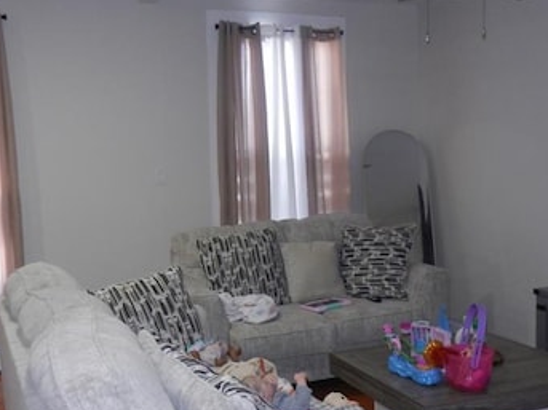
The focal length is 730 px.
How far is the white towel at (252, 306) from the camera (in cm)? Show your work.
Opposite edges: (223, 307), (279, 309)
Physical span: about 31.3 cm
Span in pixels = sqrt((279 - 223)^2 + (309 - 307)^2) = 56 px
Depth = focal length * physical span / span in pixels = 730 * 31.3 / 56 = 408.0 cm
